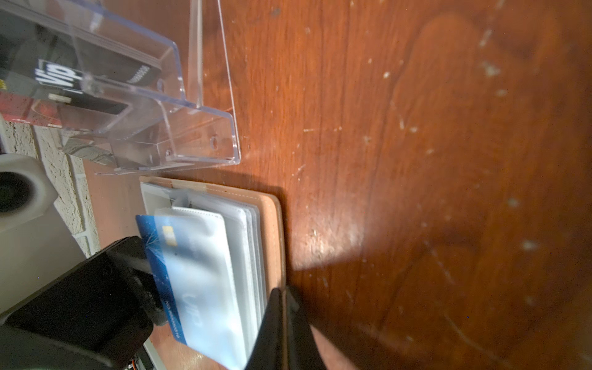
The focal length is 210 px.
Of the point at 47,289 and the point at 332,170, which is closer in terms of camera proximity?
the point at 332,170

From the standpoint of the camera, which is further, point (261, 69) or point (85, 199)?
point (85, 199)

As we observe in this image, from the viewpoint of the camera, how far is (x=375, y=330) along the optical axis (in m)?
0.073

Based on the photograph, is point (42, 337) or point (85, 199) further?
point (85, 199)

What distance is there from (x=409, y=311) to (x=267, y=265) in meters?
0.056

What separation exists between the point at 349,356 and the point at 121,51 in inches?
5.47

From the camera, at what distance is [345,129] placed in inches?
2.67

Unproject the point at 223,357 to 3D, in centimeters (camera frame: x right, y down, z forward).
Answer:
(-3.4, 9.5, 11.9)

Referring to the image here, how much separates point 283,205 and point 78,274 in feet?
0.466

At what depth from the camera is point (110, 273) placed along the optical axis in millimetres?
147

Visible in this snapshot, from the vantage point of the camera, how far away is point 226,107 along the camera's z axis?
105mm

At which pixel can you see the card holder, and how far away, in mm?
[273,220], 90 mm

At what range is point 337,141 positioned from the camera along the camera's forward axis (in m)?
0.070

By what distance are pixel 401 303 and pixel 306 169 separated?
0.169 ft

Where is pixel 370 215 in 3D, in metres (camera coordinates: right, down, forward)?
(0.028, 0.011, 0.067)

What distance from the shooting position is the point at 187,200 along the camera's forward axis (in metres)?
0.130

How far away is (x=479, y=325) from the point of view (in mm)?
53

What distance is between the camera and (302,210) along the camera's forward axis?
0.085 meters
